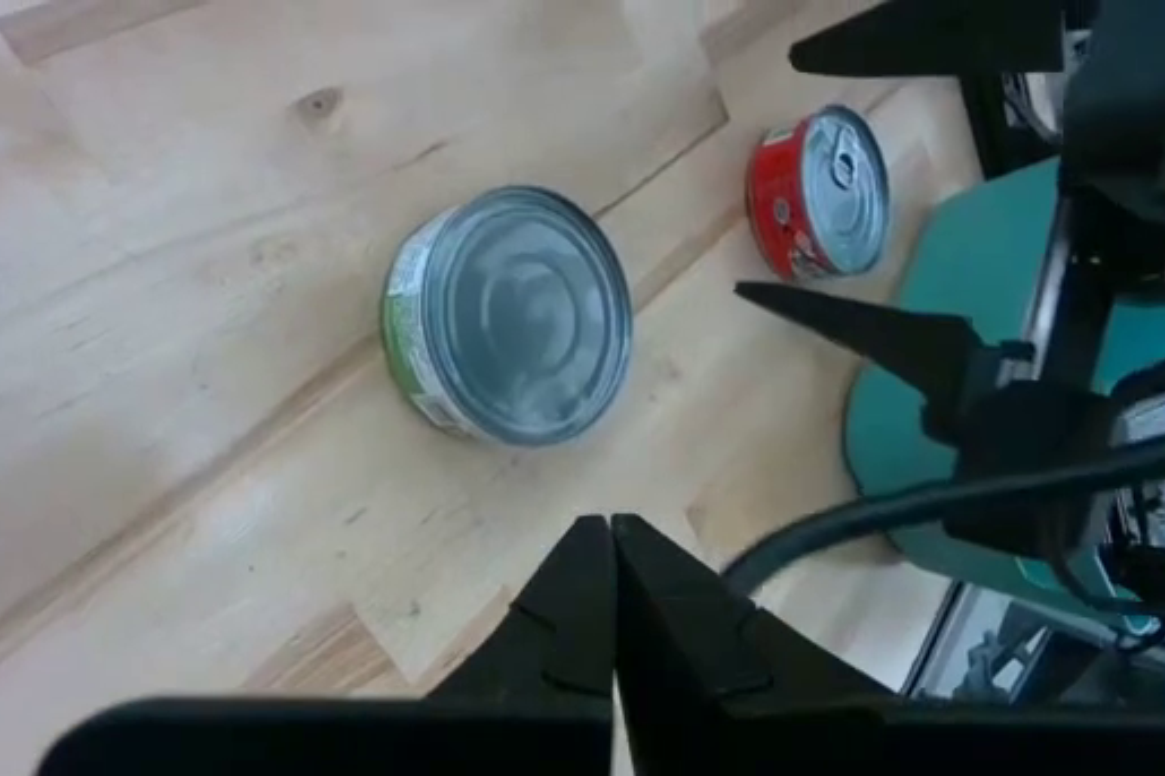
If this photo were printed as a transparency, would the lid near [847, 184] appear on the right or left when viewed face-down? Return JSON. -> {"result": "left"}
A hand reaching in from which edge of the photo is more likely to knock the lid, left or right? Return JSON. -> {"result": "right"}
